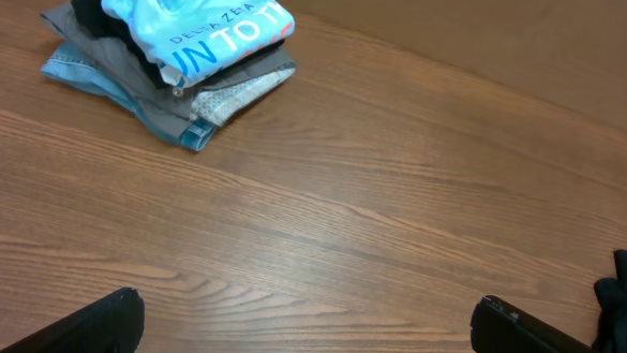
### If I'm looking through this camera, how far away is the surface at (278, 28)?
Its depth is about 50.4 centimetres.

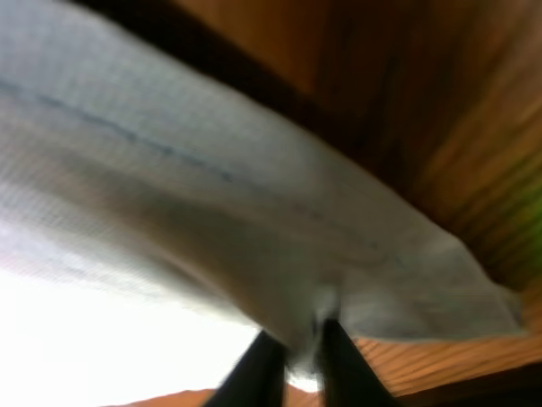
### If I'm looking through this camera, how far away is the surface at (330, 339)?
Its depth is about 7.8 centimetres.

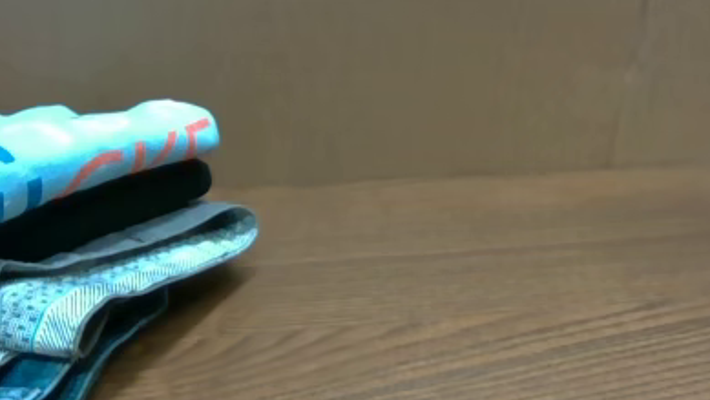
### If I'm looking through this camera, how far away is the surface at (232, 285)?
Its depth is about 45.2 centimetres.

